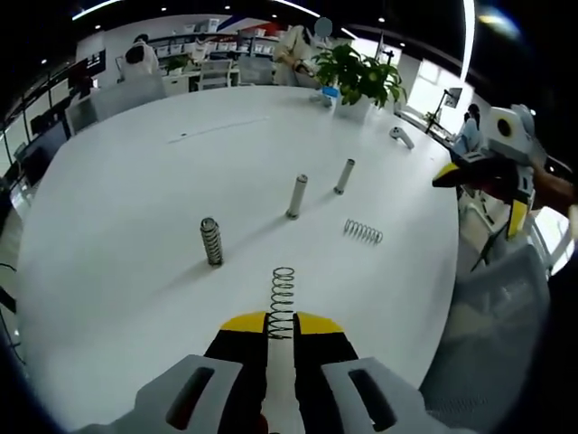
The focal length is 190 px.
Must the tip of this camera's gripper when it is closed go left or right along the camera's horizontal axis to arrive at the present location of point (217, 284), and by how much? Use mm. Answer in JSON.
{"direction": "left", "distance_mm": 66}

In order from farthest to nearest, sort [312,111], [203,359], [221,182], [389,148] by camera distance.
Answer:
1. [312,111]
2. [389,148]
3. [221,182]
4. [203,359]

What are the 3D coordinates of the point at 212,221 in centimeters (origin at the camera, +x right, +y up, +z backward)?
(-5.5, 0.3, -13.9)

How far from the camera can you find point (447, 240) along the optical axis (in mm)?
268

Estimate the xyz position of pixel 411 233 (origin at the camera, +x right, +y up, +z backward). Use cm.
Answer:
(20.5, -1.4, -25.9)

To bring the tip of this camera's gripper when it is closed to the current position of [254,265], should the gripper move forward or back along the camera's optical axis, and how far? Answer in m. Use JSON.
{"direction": "forward", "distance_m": 0.070}

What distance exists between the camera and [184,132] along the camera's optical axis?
0.367 m

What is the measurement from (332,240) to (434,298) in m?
0.171

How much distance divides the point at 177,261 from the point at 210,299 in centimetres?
5.5

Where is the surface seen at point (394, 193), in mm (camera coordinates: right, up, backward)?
(216, 61, -327)

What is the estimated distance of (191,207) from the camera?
0.221m

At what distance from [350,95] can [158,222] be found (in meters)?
0.730

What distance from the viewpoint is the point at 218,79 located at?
6.778ft

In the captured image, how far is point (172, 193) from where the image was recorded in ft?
0.756

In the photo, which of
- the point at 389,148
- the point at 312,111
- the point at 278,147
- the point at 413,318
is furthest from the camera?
the point at 312,111

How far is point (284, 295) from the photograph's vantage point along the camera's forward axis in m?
0.168

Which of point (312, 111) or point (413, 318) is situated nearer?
point (413, 318)

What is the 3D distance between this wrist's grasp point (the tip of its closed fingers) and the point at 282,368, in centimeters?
5.9

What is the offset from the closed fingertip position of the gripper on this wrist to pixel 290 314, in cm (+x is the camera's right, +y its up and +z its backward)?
(0.2, -2.1, -4.2)

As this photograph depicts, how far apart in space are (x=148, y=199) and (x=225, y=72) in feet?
9.614

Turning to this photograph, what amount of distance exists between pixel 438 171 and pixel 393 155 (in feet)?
0.899

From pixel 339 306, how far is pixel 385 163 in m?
0.402

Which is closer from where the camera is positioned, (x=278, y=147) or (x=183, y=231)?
(x=183, y=231)

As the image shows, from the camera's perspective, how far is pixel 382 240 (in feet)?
0.778

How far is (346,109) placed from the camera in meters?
0.640

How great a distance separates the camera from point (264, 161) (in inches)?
12.43

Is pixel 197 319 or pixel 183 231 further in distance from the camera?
pixel 183 231
